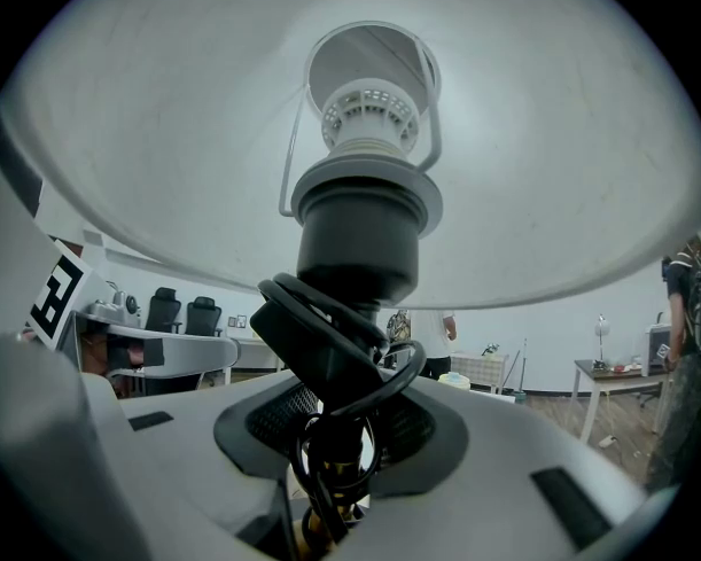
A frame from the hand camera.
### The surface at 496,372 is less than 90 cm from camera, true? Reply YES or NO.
NO

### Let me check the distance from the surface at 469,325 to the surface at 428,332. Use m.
1.905 m

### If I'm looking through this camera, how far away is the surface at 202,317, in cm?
184.5 cm

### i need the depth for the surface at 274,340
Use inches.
2.9 in

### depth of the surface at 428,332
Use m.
1.528 m

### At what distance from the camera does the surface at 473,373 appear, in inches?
58.2 in

